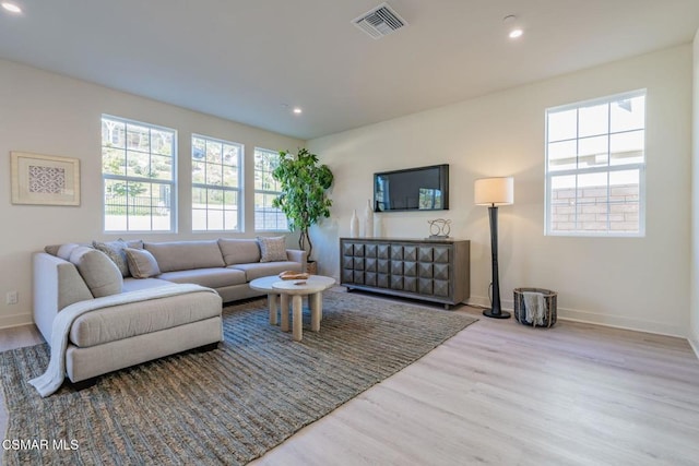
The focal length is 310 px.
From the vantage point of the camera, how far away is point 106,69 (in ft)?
10.8

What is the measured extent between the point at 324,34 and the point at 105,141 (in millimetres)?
3053

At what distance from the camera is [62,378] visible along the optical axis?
6.33 feet

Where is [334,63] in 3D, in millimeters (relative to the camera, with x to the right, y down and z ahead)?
(-150, -1726, 3197)

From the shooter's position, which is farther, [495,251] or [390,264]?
[390,264]

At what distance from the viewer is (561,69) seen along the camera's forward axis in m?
3.31

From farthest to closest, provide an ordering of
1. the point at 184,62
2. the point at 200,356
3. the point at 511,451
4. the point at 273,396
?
the point at 184,62 > the point at 200,356 > the point at 273,396 > the point at 511,451

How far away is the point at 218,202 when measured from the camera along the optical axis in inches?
195

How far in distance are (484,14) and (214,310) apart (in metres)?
3.19

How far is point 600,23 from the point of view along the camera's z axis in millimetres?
2537

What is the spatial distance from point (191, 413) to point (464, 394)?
1598 millimetres

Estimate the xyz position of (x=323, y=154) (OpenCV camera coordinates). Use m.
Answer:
(-0.48, -1.47, 5.84)

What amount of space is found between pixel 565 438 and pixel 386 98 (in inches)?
150

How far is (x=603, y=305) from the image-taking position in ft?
10.7

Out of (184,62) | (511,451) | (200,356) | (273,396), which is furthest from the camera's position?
(184,62)

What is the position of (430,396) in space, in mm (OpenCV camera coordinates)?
(500, 1006, 1926)

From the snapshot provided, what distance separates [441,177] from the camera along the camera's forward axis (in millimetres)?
4336

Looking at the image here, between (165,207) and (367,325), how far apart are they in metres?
3.27

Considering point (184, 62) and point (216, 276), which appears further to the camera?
point (216, 276)

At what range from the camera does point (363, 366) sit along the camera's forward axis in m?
2.33

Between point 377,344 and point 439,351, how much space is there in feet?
1.72

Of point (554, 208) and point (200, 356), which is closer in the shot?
point (200, 356)

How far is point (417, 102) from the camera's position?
421 centimetres
